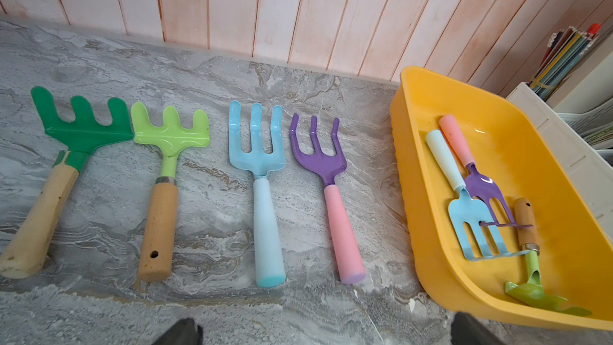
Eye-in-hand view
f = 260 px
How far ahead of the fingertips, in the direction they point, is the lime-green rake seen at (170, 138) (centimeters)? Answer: 20.6
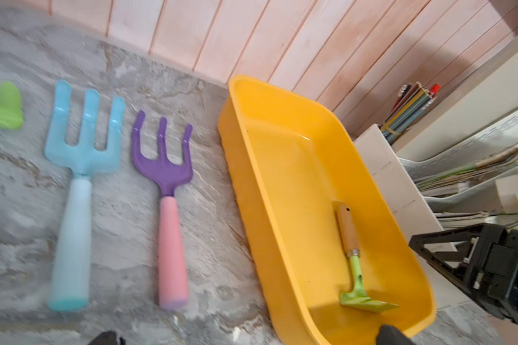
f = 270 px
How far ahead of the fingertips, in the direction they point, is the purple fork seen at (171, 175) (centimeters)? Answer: 21.7
